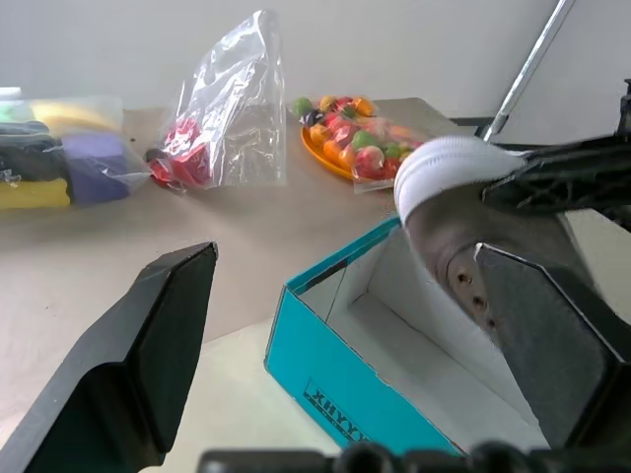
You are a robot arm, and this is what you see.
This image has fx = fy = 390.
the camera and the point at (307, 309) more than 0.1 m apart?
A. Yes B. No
A.
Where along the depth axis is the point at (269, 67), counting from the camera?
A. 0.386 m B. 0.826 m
A.
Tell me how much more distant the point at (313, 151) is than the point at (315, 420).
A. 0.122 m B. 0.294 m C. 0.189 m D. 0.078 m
B.
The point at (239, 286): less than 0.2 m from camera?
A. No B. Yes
A.
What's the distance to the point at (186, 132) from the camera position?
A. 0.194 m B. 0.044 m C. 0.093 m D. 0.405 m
D.
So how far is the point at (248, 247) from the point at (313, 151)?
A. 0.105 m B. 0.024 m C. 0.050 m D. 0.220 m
D.
